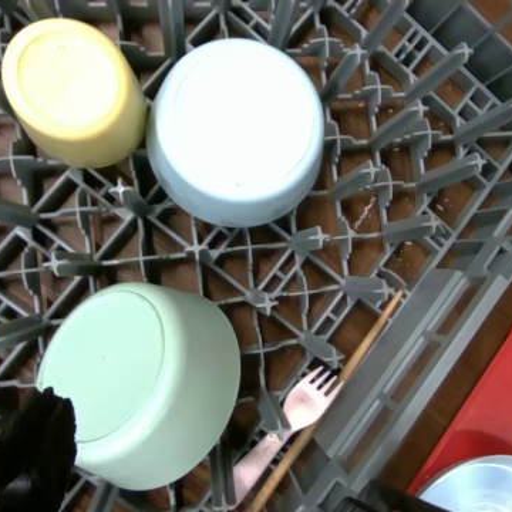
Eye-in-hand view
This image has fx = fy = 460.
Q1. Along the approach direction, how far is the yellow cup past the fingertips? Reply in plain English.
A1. 16.2 centimeters more.

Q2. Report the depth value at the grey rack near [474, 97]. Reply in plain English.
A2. About 38.8 centimeters.

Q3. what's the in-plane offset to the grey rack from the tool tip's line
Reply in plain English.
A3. Move the gripper 14.6 centimeters to the right and 2.2 centimeters up.

